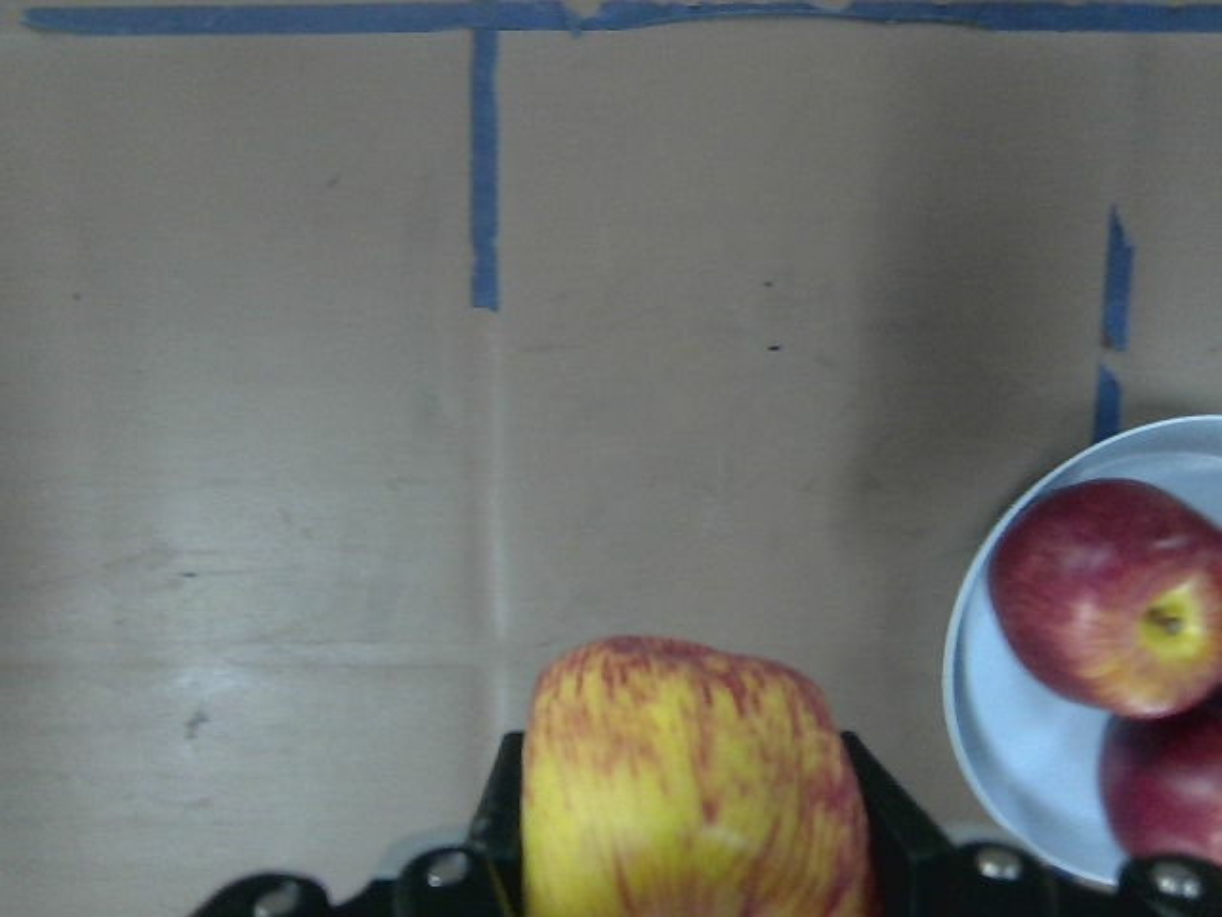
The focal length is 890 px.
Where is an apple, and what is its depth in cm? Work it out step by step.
Pixel: (690, 782)
Edge pixels: (524, 776), (854, 776)
Size in pixels = 854 - 524 = 330 px
Physical size ≈ 5.1 cm
Distance from the camera = focal length × physical size / size in pixels = 890 × 5.1 / 330 = 13.8 cm
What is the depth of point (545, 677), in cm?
15.9
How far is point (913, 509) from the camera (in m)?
0.340
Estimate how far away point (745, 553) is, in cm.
34.3
